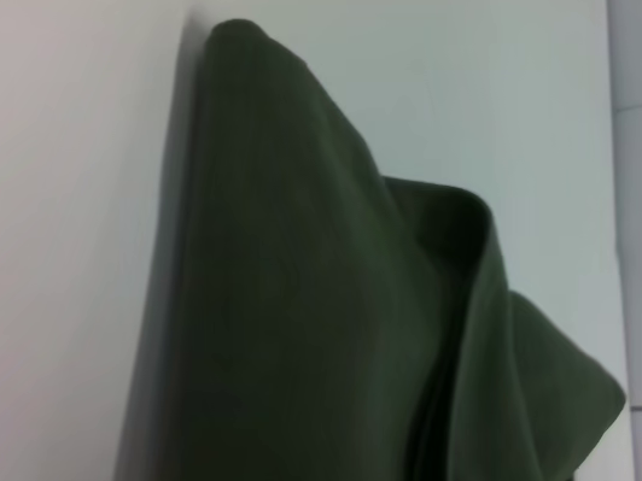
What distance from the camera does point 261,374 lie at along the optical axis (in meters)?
0.181

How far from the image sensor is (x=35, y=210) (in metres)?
0.157

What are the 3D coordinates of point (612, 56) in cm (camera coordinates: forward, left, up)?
(93.1, -36.6, 23.2)

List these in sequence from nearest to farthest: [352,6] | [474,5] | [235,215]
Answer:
1. [235,215]
2. [352,6]
3. [474,5]

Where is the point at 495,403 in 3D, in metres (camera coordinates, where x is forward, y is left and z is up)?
(0.237, -0.057, -0.053)

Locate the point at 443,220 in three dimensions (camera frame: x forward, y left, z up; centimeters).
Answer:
(25.2, -4.2, 0.7)

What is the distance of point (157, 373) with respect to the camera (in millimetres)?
181

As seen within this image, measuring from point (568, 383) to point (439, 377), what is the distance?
0.335 ft

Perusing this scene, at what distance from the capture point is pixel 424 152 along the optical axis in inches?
13.89

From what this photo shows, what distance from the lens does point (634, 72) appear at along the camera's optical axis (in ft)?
2.989

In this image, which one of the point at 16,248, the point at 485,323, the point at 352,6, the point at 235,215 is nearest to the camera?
the point at 16,248

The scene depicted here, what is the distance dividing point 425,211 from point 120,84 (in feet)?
0.375

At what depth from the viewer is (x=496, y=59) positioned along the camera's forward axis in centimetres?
48.7

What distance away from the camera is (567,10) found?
72.2 cm

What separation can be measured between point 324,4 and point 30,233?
0.166 meters

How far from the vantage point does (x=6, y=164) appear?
0.152 metres

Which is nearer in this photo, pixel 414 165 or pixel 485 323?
pixel 485 323

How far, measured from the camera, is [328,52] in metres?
0.280

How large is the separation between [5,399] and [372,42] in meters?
0.222

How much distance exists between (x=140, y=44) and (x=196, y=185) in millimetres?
38

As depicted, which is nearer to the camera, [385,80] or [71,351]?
[71,351]

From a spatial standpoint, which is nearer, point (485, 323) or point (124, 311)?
point (124, 311)

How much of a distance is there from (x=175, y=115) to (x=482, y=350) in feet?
0.397
